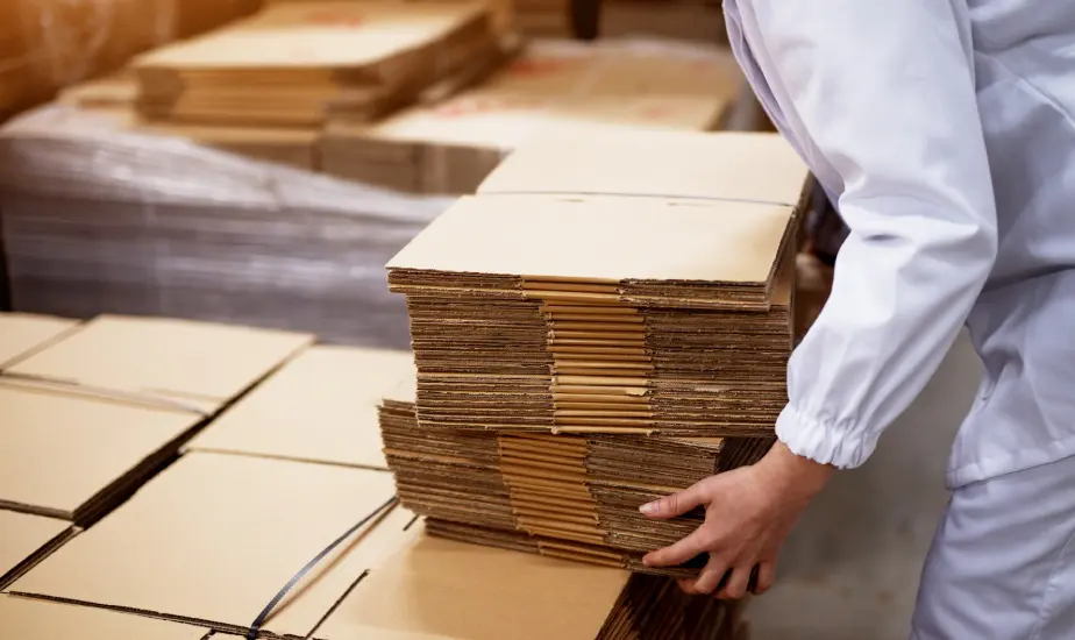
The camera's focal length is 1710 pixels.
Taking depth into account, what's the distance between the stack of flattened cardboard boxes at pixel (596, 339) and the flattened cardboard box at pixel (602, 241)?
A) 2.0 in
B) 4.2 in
B) 4.2 in

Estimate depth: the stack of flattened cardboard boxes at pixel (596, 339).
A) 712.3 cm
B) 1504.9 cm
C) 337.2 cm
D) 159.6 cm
D) 159.6 cm

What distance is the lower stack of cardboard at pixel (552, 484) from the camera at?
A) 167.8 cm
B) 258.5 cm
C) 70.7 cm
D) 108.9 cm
A) 167.8 cm

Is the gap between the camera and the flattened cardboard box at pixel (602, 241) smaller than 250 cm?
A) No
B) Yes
B) Yes

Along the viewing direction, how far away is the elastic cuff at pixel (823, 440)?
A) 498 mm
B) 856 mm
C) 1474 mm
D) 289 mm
C) 1474 mm

